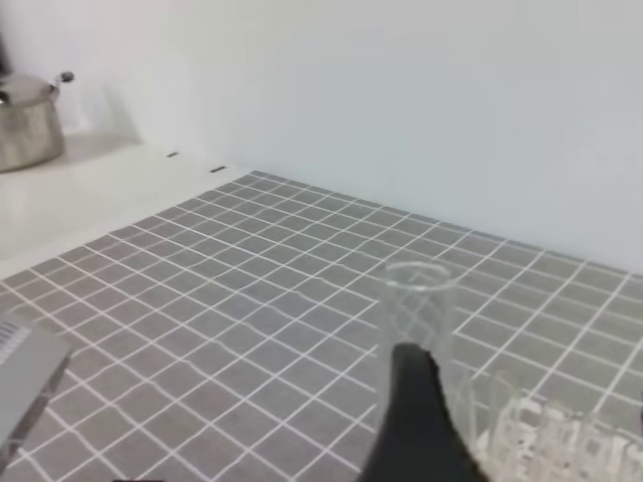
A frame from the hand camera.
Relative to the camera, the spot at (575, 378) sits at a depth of 21in.
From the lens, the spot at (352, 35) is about 31in away.
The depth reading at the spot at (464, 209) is 31in.
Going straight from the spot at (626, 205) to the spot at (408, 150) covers 11in.
